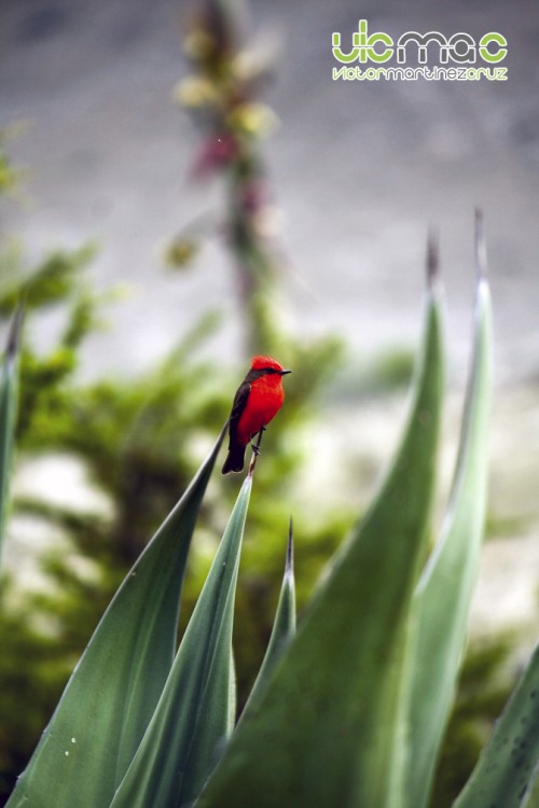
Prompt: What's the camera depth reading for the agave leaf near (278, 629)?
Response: Approximately 1.25 m.

